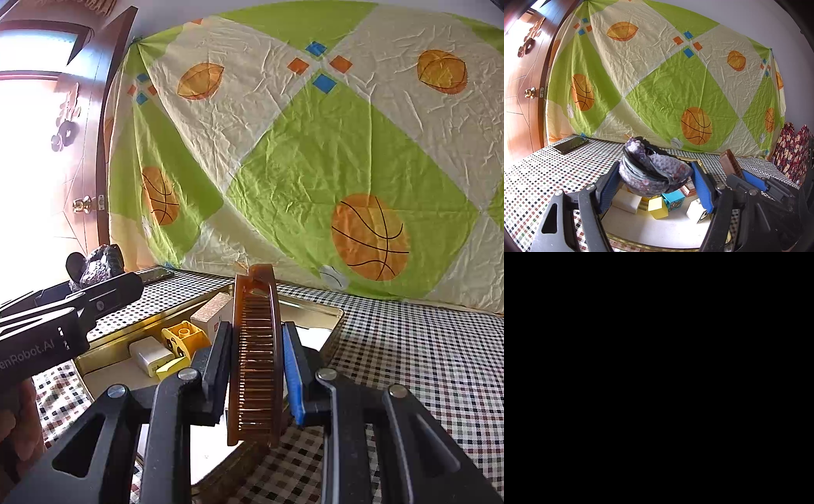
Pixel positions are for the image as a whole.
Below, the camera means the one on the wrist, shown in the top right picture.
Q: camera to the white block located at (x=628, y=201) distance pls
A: around 18.0 cm
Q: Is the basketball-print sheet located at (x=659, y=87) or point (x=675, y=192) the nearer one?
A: point (x=675, y=192)
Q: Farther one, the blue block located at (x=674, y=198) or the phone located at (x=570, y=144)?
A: the phone
